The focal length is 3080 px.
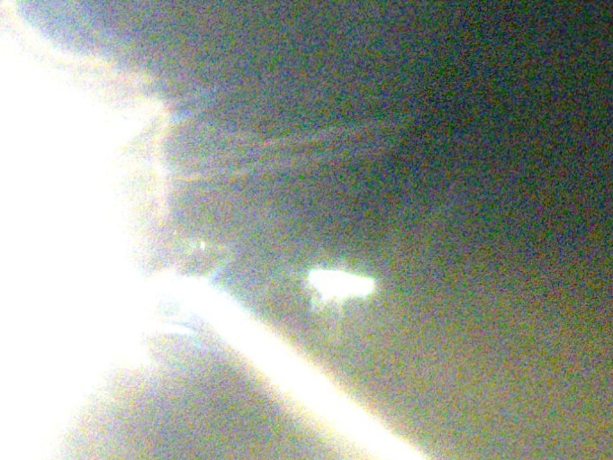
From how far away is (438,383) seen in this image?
1197 inches

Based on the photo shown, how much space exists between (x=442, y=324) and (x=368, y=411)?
1343cm

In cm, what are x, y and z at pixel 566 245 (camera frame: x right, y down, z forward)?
(326, 19, 3905)

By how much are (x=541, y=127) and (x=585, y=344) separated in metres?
21.2

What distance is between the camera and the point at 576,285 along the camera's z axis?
1310 inches

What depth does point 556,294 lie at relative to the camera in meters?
33.2

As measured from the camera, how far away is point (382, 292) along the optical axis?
3443 cm

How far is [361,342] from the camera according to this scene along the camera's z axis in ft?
113

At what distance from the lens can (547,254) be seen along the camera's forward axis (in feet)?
128

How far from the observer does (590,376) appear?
2567 centimetres

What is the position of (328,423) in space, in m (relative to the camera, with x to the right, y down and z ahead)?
(0.18, 1.56, 25.12)

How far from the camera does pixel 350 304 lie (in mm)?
34352

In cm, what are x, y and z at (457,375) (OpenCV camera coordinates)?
(149, 143, 3054)

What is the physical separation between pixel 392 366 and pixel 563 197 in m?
12.4

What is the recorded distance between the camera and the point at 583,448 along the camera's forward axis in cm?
2084
